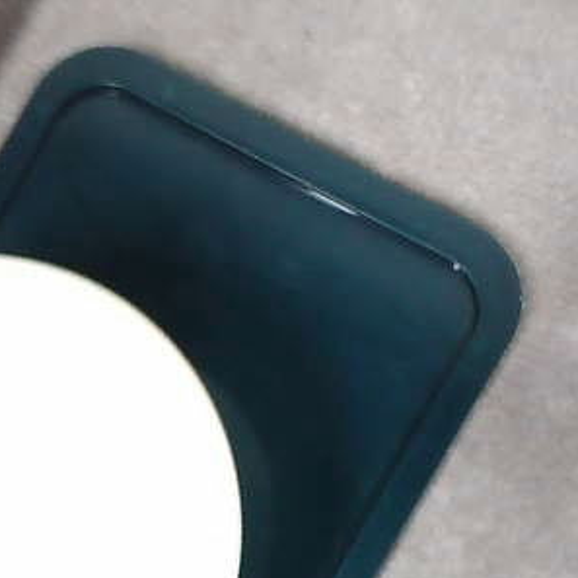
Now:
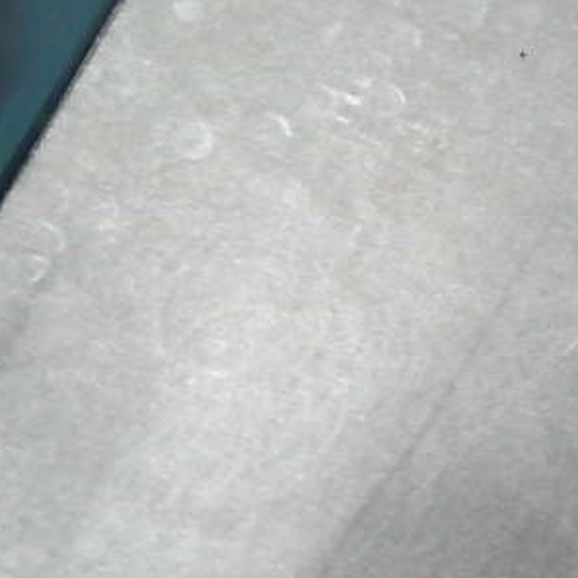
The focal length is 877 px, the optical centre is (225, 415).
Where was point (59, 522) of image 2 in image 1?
out of view
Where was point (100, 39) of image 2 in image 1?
[453, 450]
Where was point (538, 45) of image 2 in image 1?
out of view
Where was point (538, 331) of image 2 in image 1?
out of view
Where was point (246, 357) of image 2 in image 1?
out of view
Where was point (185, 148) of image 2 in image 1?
out of view
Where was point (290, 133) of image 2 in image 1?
out of view
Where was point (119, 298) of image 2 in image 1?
out of view
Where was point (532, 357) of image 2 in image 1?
out of view
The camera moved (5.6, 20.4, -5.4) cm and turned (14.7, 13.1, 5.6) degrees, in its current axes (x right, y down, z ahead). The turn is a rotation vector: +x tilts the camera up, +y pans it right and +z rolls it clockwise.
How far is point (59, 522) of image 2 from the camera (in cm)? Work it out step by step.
In image 1: out of view, so can't triangulate
Estimated depth ≈ 24.9 cm
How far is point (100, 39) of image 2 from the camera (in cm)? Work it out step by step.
In image 1: (453, 450)
Lens distortion: small
With the camera's turn undone = (453, 450) rotated by (-14.7, -13.1, -5.6) degrees = (265, 665)
Parallax in y = 665 - 39 = 626 px
Pixels from centre = 665 - 415 = 250 px
Depth = (focal length · move down - pixels from centre · move ahead) / parallax = (877 · 20.4 - 250 · (-5.4)) / 626 = (17890.8 - (-1350)) / 626 = 19240.8 / 626 = 30.7 cm
